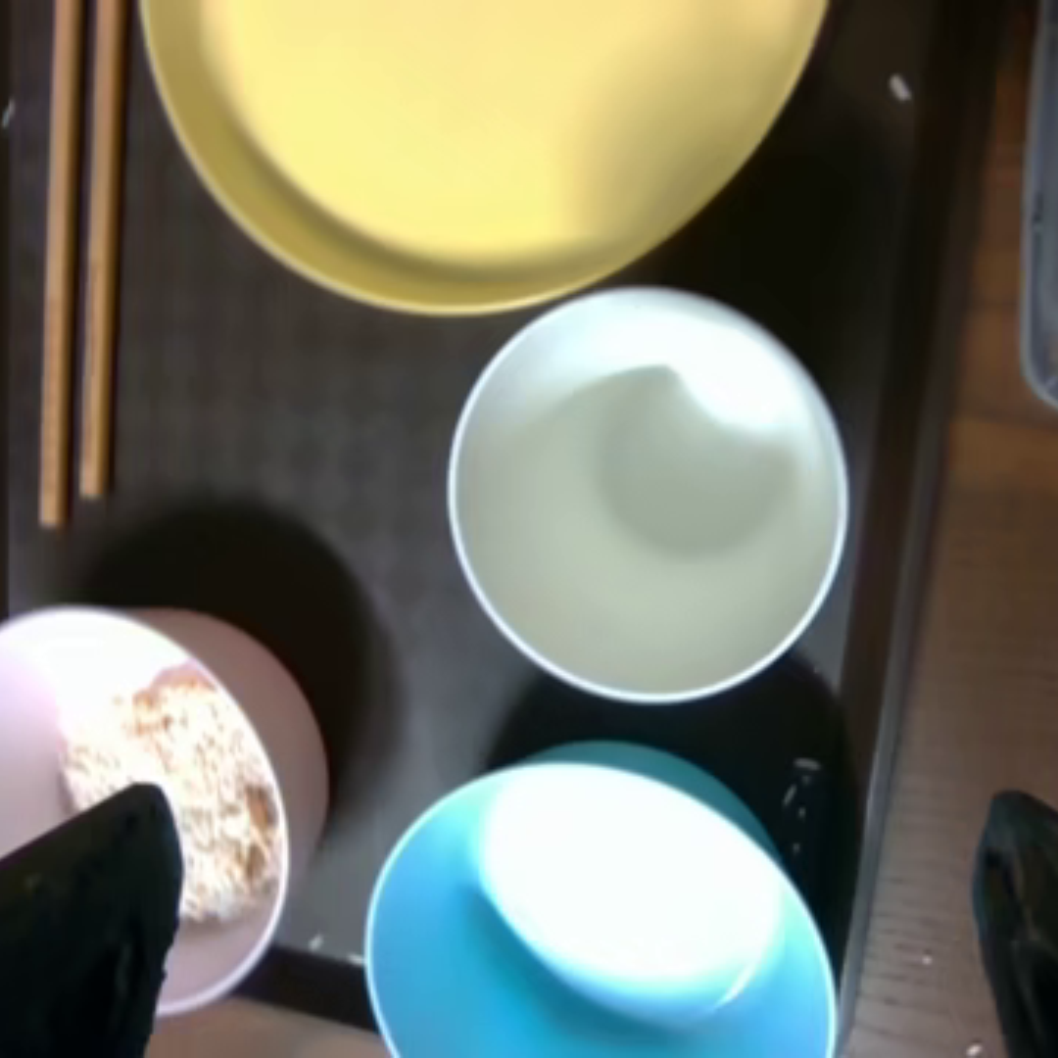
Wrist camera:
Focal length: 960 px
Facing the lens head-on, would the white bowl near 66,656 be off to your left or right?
Right
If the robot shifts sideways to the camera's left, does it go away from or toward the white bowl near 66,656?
Toward
